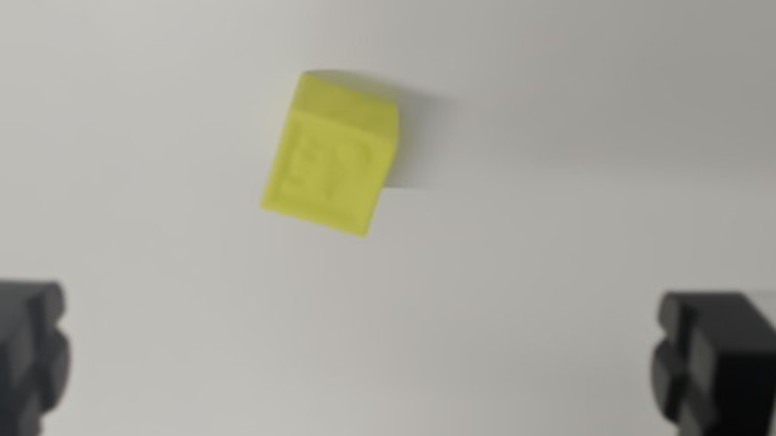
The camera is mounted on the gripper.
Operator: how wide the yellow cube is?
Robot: It's about 5.2 cm across.
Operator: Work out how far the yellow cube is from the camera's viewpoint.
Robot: About 34.8 cm from the camera.
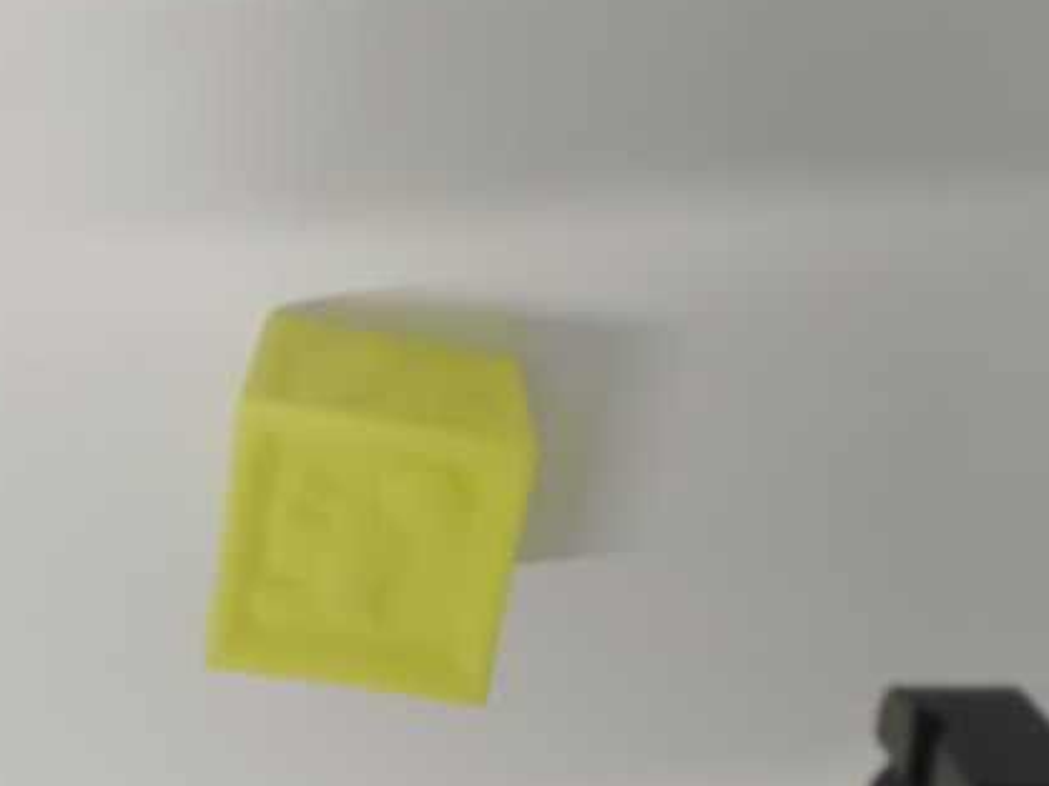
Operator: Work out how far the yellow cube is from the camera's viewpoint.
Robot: About 22.2 cm from the camera.
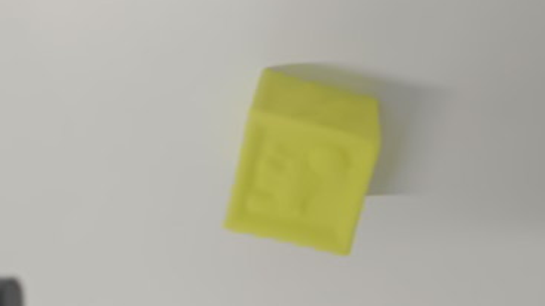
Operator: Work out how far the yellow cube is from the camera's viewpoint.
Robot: About 29.5 cm from the camera.
